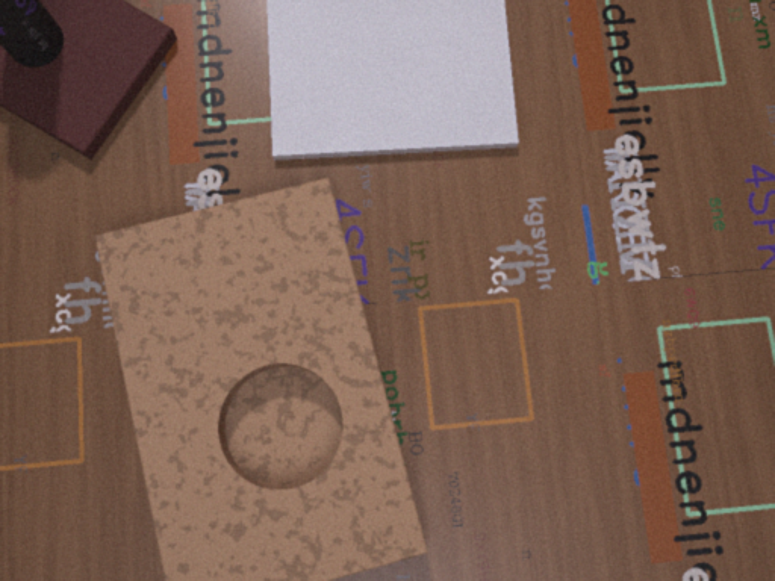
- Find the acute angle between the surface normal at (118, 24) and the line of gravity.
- 0 deg.
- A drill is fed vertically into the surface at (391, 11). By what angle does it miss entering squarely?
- 0 deg.
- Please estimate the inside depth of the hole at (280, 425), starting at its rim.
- 1.2 cm.
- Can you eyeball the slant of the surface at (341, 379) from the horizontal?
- 0 deg.
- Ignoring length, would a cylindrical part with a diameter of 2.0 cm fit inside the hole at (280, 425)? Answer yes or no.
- Yes.
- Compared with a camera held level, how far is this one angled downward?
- 79 deg.
